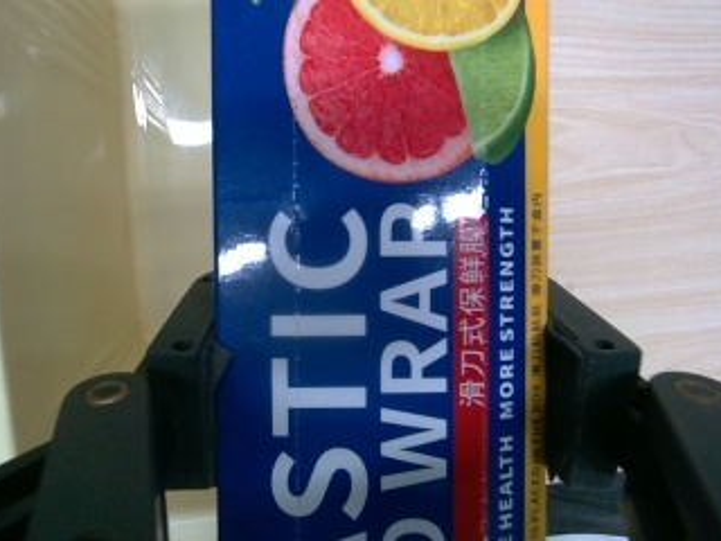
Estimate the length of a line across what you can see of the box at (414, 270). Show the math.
Physical size ~ 5.4 cm
Endpoints: (215, 270), (546, 270)
Size in the image = 546 - 215 = 331 px
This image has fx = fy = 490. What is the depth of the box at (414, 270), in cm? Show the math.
Distance = focal length * physical size / size in the image = 490 * 5.4 / 331 = 8.0 cm
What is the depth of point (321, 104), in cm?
7.7
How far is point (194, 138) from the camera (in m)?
0.279
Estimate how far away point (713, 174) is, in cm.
34.7
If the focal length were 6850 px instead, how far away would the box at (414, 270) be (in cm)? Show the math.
Distance = focal length * physical size / size in the image = 6850 * 5.4 / 331 = 111.8 cm
